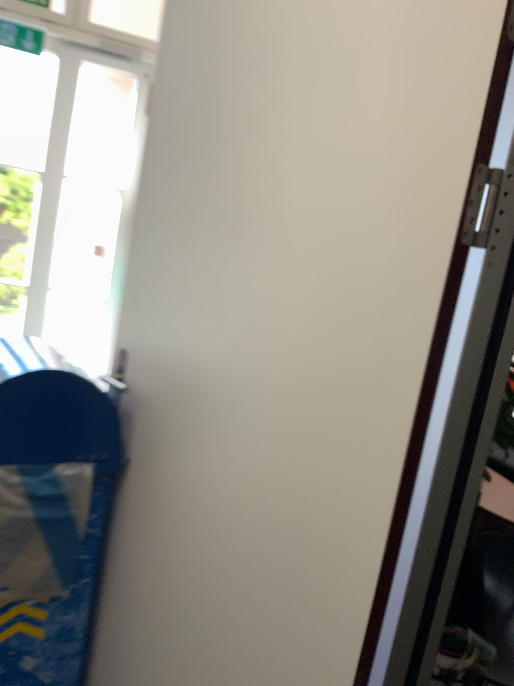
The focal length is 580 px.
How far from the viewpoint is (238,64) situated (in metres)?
1.23

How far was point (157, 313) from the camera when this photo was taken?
55.5 inches

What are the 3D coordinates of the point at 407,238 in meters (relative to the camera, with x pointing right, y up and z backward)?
(0.23, 0.16, -0.91)

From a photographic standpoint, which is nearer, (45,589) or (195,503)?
(195,503)

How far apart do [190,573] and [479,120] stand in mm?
1049

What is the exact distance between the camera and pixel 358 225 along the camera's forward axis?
982 mm

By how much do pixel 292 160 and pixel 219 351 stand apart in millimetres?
414

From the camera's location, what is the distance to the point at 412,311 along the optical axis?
90cm

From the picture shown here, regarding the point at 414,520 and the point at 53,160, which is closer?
the point at 414,520

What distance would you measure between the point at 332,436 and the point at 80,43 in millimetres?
3764

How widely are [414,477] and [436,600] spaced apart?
0.73 ft

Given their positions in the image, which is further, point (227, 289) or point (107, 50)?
point (107, 50)

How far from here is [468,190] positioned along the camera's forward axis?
2.83ft

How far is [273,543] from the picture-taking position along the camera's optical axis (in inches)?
43.1

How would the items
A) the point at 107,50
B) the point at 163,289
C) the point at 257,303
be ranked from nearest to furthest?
the point at 257,303
the point at 163,289
the point at 107,50

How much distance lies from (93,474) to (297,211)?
831 mm

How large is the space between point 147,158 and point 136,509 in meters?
0.89

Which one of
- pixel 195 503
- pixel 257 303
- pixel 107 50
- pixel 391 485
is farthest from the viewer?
pixel 107 50

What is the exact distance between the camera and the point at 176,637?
51.1 inches

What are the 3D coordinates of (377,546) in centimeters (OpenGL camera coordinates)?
(19, -33, -93)

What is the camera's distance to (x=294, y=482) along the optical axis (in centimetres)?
106

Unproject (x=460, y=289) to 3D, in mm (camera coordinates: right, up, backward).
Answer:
(318, 81, -911)

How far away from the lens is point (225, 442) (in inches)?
47.6
